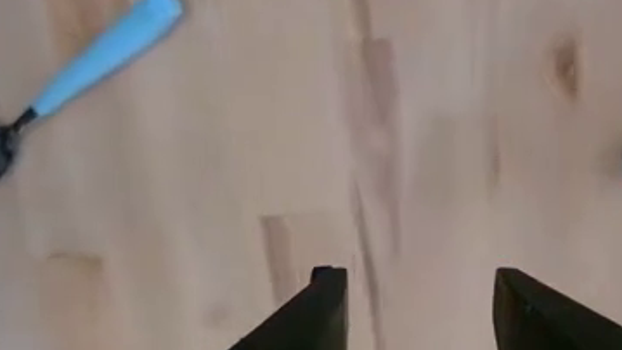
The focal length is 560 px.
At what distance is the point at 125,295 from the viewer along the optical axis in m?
0.279

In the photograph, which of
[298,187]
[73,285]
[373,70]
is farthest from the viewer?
[73,285]

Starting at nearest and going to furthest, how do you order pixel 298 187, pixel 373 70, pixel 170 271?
1. pixel 373 70
2. pixel 298 187
3. pixel 170 271

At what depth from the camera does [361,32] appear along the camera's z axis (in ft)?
0.696

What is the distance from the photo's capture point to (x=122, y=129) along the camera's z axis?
0.262 meters

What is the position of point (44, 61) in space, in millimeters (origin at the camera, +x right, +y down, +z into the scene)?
(-119, -51, 272)

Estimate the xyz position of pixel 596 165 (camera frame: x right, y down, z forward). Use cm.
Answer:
(10.0, -0.4, 18.6)

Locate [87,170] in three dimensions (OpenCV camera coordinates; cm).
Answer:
(-10.2, -0.2, 27.4)

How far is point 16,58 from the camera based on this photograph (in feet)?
0.912

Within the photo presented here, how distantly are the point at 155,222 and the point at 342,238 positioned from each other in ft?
0.294

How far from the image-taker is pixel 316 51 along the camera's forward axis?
0.220m

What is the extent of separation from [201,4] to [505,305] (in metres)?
0.184

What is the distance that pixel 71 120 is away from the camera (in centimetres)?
27.2

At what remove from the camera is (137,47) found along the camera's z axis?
0.246m

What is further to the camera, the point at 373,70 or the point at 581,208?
the point at 373,70

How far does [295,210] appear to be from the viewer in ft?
0.772

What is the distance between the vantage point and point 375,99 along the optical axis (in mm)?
214

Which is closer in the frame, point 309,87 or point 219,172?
point 309,87

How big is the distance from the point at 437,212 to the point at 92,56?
16.0cm

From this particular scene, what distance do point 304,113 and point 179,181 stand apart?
2.64 inches

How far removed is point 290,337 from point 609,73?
0.516ft

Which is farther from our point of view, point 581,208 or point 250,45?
point 250,45

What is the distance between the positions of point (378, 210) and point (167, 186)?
9.7 centimetres
